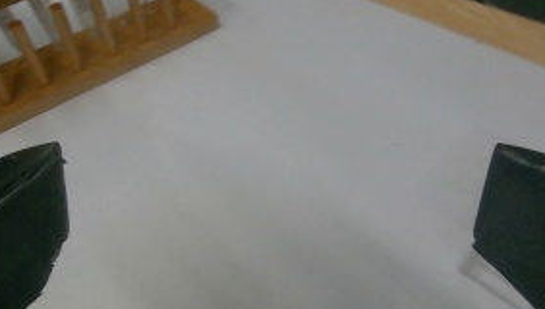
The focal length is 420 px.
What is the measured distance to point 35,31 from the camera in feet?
1.297

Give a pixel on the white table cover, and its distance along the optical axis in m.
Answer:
(283, 143), 0.298 m

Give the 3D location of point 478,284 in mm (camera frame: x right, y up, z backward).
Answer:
(106, -67, -233)

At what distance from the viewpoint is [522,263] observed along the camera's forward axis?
0.082 metres

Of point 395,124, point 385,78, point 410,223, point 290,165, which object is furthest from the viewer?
point 385,78

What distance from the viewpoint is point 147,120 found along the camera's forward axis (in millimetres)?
313

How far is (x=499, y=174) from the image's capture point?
8.4 cm

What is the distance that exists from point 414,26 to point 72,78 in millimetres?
303

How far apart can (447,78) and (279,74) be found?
0.131 meters

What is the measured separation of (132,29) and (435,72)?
261 mm

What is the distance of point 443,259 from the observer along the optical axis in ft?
0.796

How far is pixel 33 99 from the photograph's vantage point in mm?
308

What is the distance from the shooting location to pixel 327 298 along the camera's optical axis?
0.746ft

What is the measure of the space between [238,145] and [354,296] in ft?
0.409

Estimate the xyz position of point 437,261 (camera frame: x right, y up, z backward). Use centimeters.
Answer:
(8.9, -5.8, -24.1)

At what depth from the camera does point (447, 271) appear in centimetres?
23.8

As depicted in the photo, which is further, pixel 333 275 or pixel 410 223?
pixel 410 223

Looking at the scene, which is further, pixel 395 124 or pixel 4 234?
pixel 395 124
